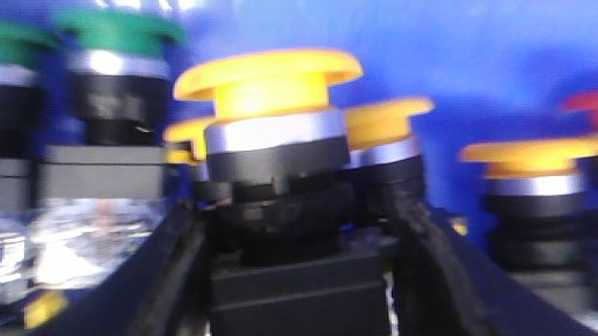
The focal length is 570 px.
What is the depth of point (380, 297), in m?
0.108
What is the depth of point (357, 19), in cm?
19.7
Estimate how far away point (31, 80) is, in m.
0.165
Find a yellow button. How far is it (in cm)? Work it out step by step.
Pixel: (376, 124)
Edge pixels: (386, 100), (394, 140)
Size in pixels = √((394 - 386)² + (140 - 100)²) = 41 px
Actual size ≈ 1.2 cm
Depth = focal length × actual size / size in pixels = 570 × 1.2 / 41 = 16.7 cm
